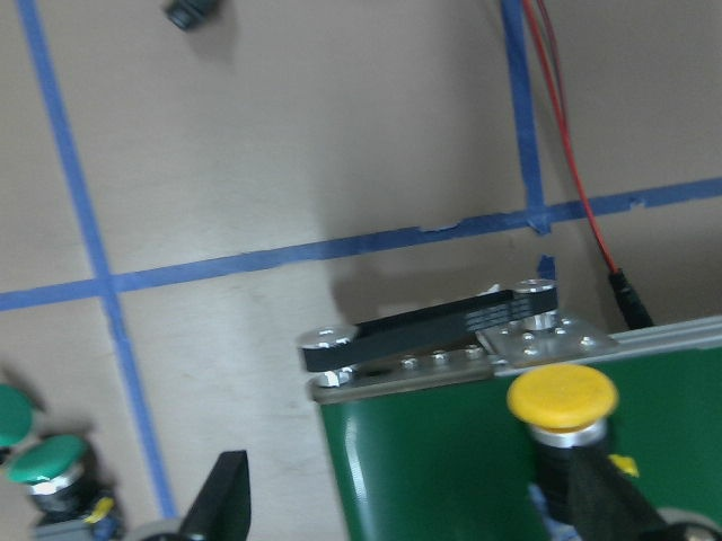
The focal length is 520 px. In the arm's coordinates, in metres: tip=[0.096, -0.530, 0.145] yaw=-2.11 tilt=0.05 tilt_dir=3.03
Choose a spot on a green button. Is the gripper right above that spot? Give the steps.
Green button: pixel (51, 457)
Going straight down, the gripper lands at: (389, 373)
Gap right in the picture: about -0.192 m
Gap up in the picture: about -0.066 m
Picture right, in the arm's axes = (cos(yaw), sin(yaw)) = (cos(-2.11), sin(-2.11)) = (-0.513, -0.858)
Picture up, in the arm's axes = (-sin(yaw), cos(yaw)) = (0.858, -0.513)
Move = gap right * picture right + gap up * picture up = -0.192 * (-0.513, -0.858) + (-0.066) * (0.858, -0.513) = (0.042, 0.199) m
Target = tip + move = (0.096, -0.530) + (0.042, 0.199) = (0.138, -0.331) m
Length of the move = sqrt(0.042^2 + 0.199^2) = 0.203 m
Lined up (within 0.02 m)? 0.203 >= 0.02, so no
